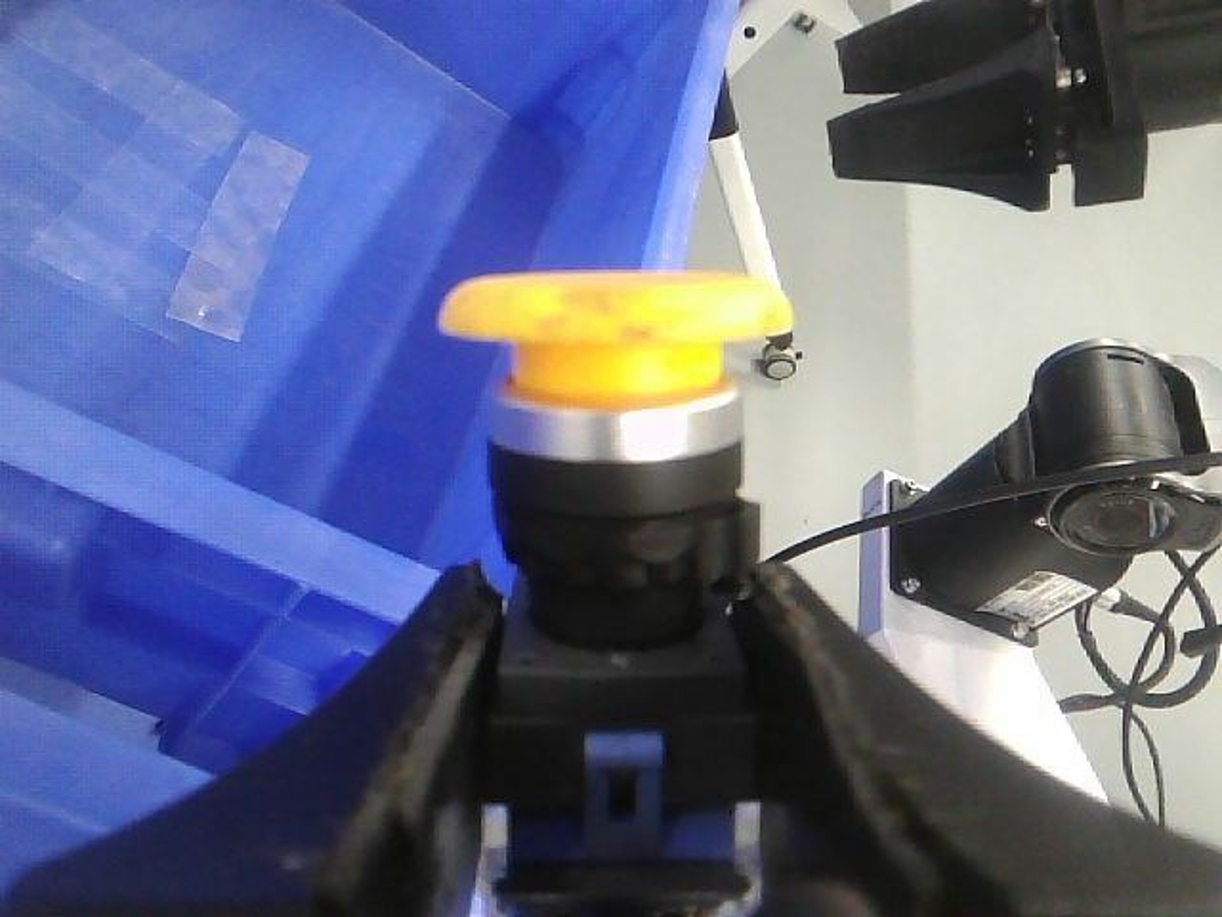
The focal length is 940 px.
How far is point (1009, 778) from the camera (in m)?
0.071
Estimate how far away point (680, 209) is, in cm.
33.8
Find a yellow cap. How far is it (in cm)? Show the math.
Position in the image: (608, 339)
Edge pixels: (615, 272), (615, 405)
Apparent span = 405 − 272 = 133 px
Physical span ≈ 1.4 cm
Distance from the camera = focal length × physical span ÷ apparent span = 940 × 1.4 ÷ 133 = 9.9 cm
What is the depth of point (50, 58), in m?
0.421
